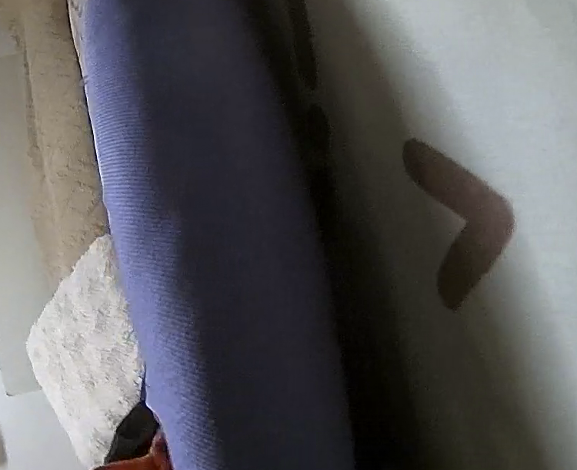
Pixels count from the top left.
In this photo, of pixel (99,186) and the purple-blue knit garment at (214,234), the more distant one is pixel (99,186).
distance from the purple-blue knit garment at (214,234) to pixel (278,427) is roughly 3.0 centimeters
Of pixel (28,43) and pixel (199,362), the lower depth value goes to pixel (199,362).
Measured from the camera, pixel (81,335) is 84.3 centimeters away.
Pixel (62,196) has a depth from the camera of 104.9 centimeters.
Seen from the camera, pixel (278,427) lies at a depth of 6.5 centimeters.
